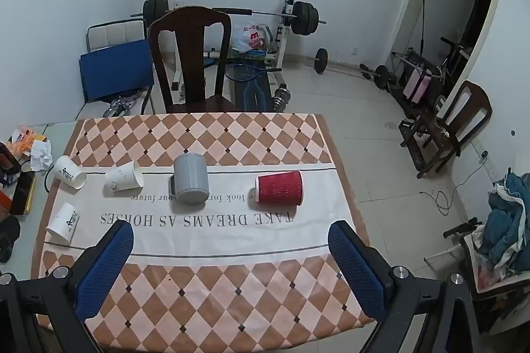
Which edge should a side-to-side scan start from, right or left, if the grey ribbed mug is meant to come after the red ribbed paper cup? Right
If something is placed just right of the grey ribbed mug in the picture, is it on the side of the grey ribbed mug that faces the red ribbed paper cup? Yes
